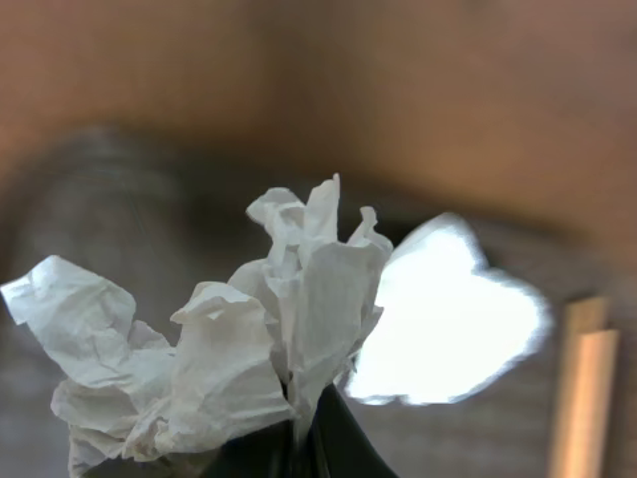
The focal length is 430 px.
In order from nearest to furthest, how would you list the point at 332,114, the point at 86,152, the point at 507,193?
the point at 86,152, the point at 332,114, the point at 507,193

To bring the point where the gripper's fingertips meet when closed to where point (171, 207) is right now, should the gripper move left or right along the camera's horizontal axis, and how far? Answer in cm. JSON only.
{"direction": "left", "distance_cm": 5.4}

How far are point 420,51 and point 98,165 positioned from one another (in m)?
0.158

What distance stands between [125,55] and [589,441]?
28.7cm

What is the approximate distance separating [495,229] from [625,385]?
0.371 feet

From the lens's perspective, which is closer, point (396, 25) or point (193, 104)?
point (193, 104)

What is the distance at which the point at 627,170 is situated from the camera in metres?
0.243

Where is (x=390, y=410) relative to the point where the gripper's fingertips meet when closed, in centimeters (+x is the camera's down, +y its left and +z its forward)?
(4.4, -3.9, 10.2)

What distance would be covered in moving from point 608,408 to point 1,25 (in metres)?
0.334

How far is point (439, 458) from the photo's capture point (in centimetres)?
20.2

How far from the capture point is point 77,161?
167mm

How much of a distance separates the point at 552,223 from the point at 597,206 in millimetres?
31

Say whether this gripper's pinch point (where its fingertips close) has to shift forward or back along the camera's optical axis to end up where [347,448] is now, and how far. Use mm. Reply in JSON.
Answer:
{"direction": "back", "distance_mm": 34}

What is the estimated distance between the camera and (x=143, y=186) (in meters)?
0.173

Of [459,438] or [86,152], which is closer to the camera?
[86,152]

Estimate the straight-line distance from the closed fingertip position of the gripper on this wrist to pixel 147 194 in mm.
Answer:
114

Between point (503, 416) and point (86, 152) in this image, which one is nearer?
point (86, 152)

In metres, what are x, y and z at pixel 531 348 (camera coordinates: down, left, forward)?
(0.054, -0.105, 0.219)

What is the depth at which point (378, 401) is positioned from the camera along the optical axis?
19.6cm

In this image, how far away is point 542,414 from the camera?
0.218m

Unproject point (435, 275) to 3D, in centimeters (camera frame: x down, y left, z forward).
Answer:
(1.6, -5.2, 19.8)

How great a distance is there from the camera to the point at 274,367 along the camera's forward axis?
0.076 m

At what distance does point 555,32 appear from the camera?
23.5 centimetres

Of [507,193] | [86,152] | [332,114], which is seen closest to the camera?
[86,152]

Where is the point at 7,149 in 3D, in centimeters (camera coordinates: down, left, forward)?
(-3.5, 12.3, 16.2)

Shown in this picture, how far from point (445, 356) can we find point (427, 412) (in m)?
0.027

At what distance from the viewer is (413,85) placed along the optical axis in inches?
8.31
